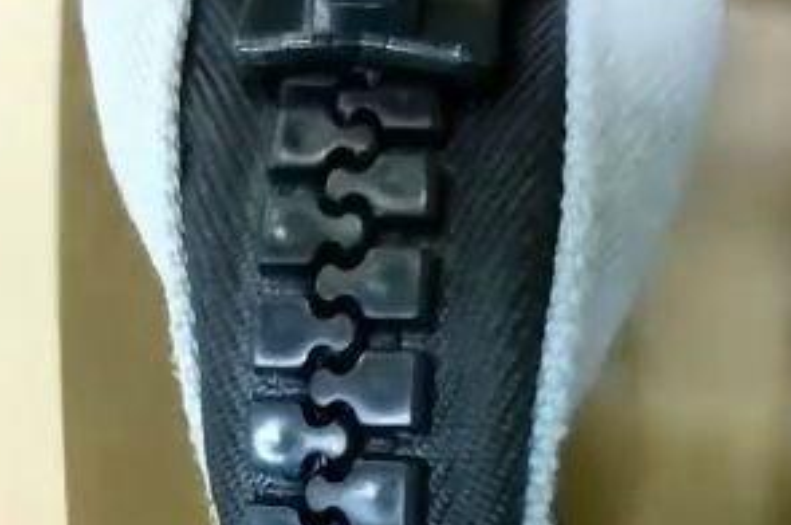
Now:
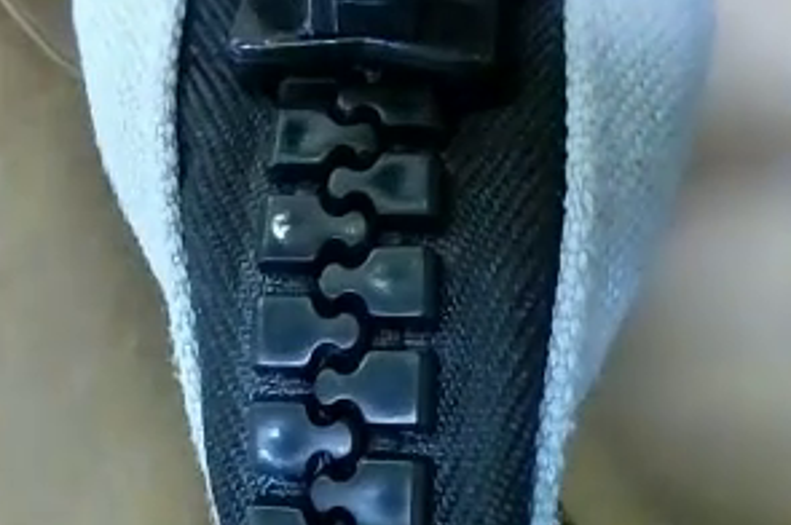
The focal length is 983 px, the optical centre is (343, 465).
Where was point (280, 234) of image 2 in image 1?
moved
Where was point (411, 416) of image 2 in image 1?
moved
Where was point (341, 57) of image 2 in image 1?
on the gripper
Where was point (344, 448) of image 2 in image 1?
moved
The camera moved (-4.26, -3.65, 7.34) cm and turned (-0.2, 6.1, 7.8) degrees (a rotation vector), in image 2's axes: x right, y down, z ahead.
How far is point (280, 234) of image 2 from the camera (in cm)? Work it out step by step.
In image 1: it moved, so can't triangulate
Depth ≈ 7.1 cm
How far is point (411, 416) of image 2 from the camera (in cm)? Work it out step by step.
In image 1: it moved, so can't triangulate
Depth ≈ 7.1 cm
